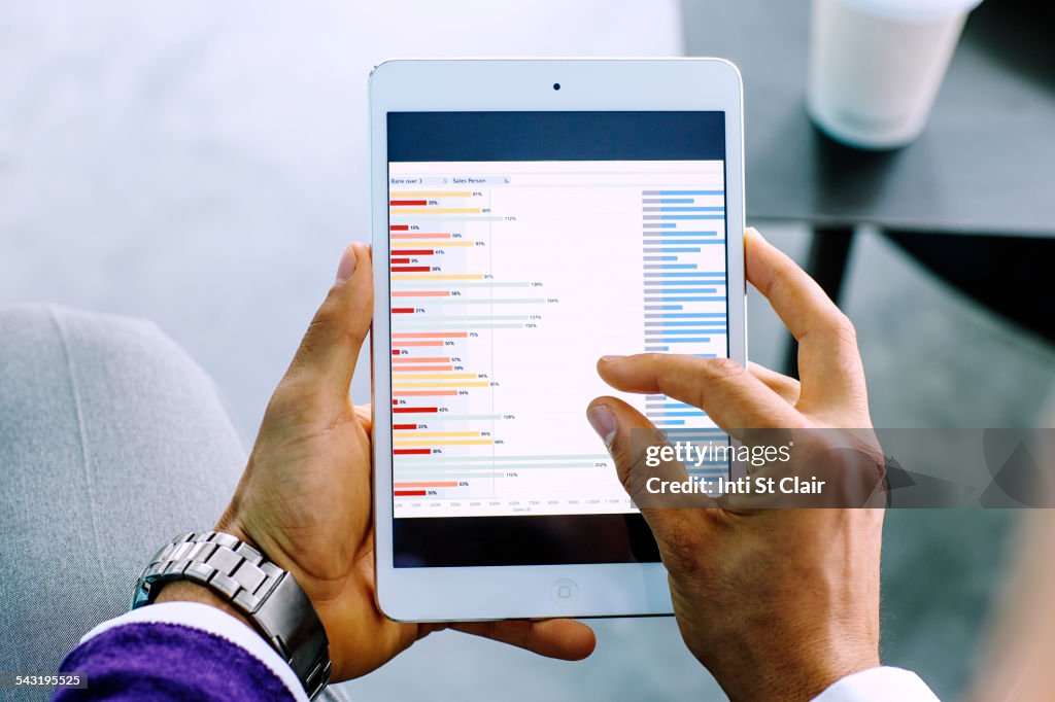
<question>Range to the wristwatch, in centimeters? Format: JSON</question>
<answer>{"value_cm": 46}</answer>
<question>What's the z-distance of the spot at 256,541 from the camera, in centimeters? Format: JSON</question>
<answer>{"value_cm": 48}</answer>
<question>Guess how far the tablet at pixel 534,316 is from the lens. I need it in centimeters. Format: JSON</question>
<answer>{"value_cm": 49}</answer>
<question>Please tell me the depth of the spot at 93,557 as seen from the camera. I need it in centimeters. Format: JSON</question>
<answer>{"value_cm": 51}</answer>
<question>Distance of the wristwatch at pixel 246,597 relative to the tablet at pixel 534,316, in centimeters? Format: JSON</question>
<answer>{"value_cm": 14}</answer>
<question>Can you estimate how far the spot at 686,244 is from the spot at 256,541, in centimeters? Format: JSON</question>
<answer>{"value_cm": 19}</answer>
